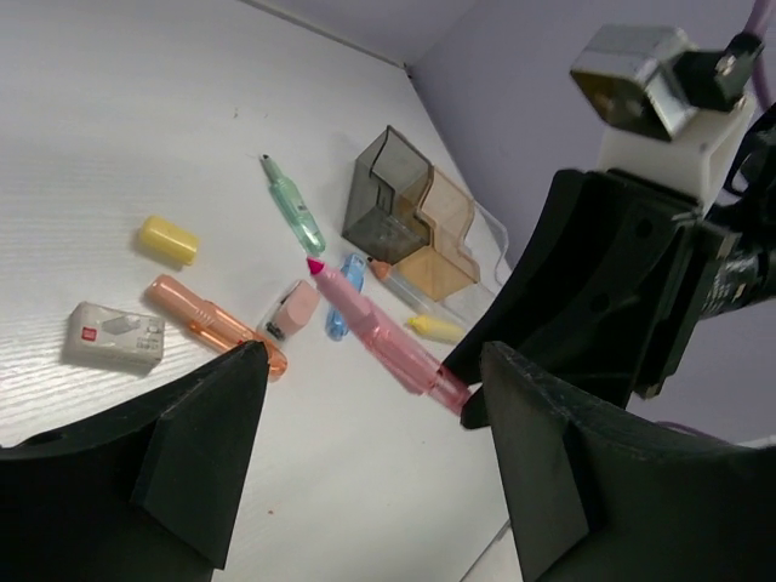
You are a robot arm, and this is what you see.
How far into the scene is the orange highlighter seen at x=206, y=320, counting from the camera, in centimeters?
34.6
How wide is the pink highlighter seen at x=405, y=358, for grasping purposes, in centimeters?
1.4
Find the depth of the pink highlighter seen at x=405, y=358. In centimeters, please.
18.6
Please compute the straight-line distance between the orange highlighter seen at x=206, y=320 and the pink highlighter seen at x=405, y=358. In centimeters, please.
21.3
